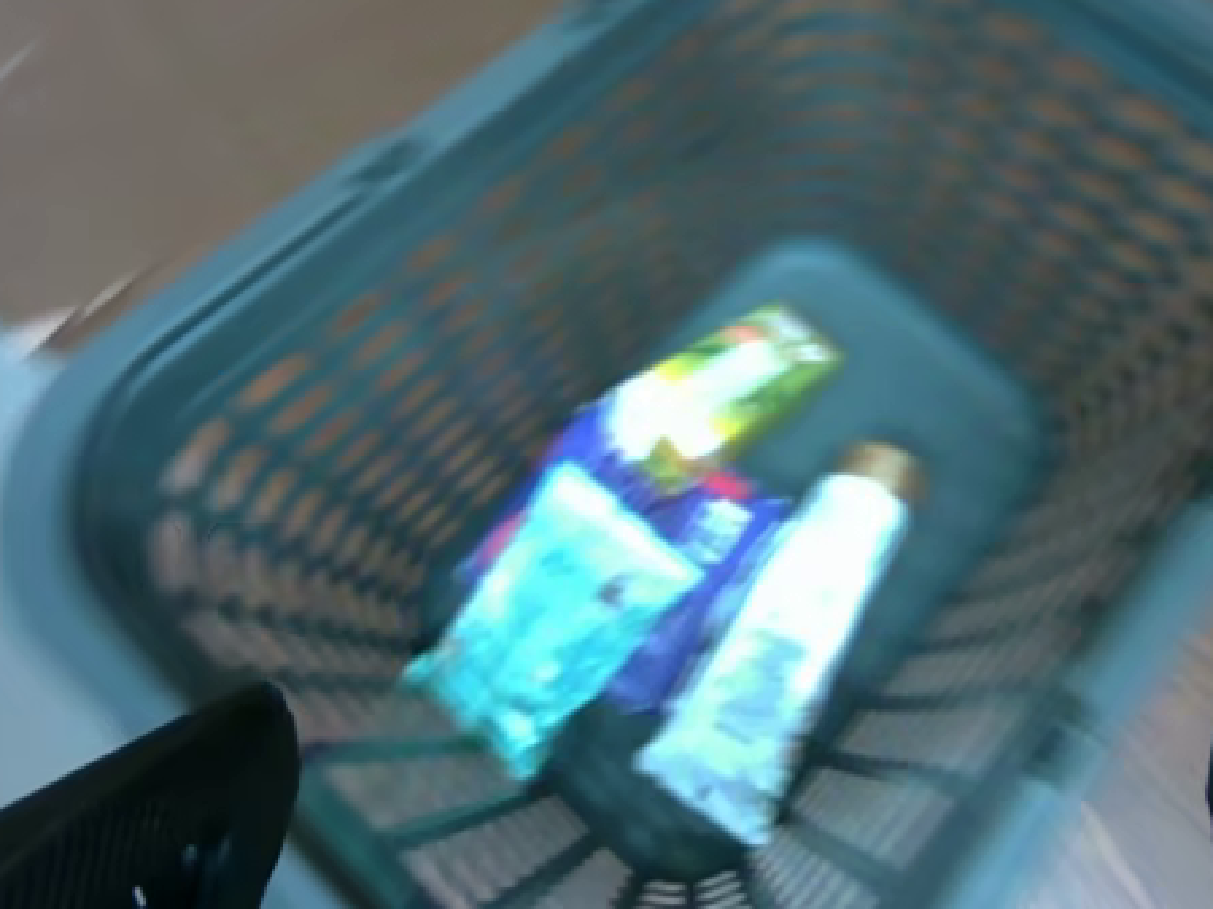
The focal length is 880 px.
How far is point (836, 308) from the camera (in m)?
0.57
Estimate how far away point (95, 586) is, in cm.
24.9
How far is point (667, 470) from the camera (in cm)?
45.5
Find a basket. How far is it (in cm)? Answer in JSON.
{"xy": [960, 138], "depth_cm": 46.1}
